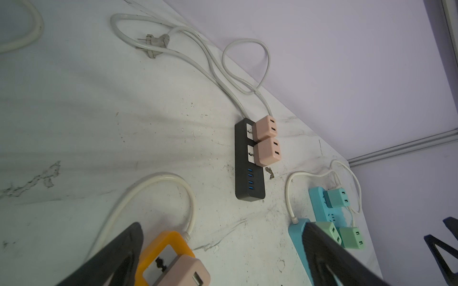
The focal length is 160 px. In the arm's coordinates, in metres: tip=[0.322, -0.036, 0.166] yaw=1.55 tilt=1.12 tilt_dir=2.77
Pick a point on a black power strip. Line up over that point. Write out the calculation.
Black power strip: pixel (250, 189)
Where the gripper would land: (159, 240)
Offset right in the image ≈ 0.146 m
Offset up in the image ≈ 0.076 m
Image right, in the arm's axes = (cos(yaw), sin(yaw)) = (cos(1.55), sin(1.55)) = (0.021, 1.000)
Image up, in the arm's axes = (-sin(yaw), cos(yaw)) = (-1.000, 0.021)
Move = offset right × image right + offset up × image up = 0.146 × (0.021, 1.000) + 0.076 × (-1.000, 0.021) = (-0.073, 0.148) m
New position = tip + move = (0.322, -0.036) + (-0.073, 0.148) = (0.249, 0.112) m
Distance to move = √((-0.073)² + 0.148²) = 0.165 m
Lined up before moving (within 0.02 m)? 0.165 ≥ 0.02, so no
